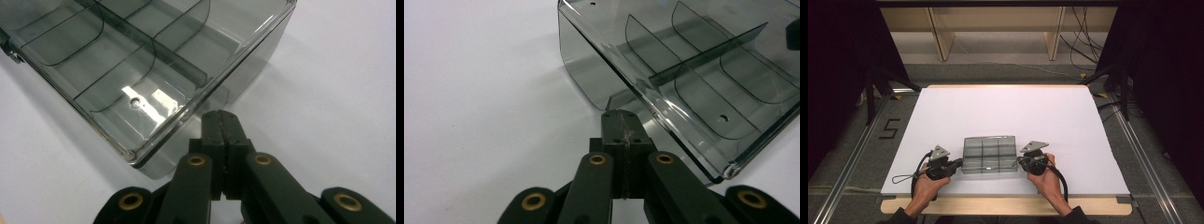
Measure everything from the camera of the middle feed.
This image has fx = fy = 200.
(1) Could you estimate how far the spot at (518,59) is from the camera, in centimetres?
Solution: 16.7 centimetres
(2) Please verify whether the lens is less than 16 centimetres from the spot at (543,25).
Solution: No
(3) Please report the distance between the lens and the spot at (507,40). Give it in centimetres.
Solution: 17.7 centimetres
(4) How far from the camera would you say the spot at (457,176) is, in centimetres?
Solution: 11.4 centimetres
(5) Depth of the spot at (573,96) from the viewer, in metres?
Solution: 0.156 metres
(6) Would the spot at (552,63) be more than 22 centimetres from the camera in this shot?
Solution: No
